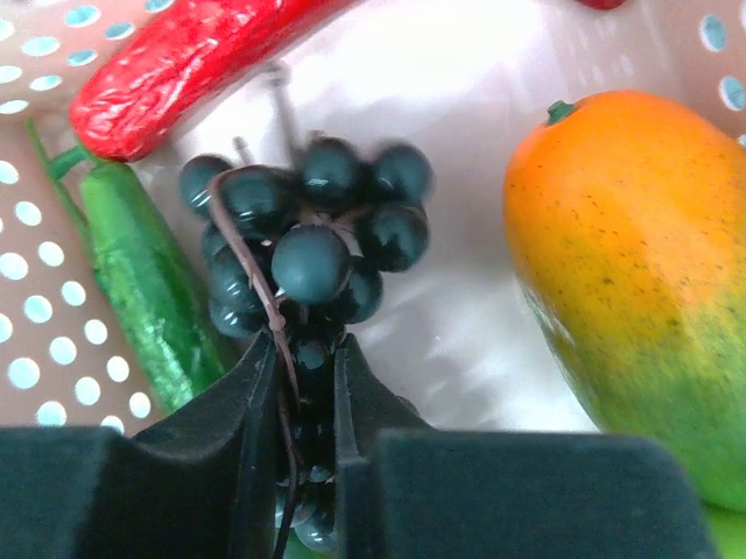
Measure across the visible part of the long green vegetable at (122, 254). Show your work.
True size ≈ 2.8 cm
Edges: (94, 270), (170, 230)
Size in the image = √((170 - 94)² + (270 - 230)²) = 86 px
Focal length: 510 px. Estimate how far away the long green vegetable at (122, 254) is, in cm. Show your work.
Distance = focal length · true size / size in the image = 510 · 2.8 / 86 = 16.6 cm
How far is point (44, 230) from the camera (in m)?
0.16
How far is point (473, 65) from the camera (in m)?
0.15
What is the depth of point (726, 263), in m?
0.10
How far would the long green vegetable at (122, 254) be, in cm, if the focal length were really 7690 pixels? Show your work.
Distance = focal length · true size / size in the image = 7690 · 2.8 / 86 = 250.4 cm
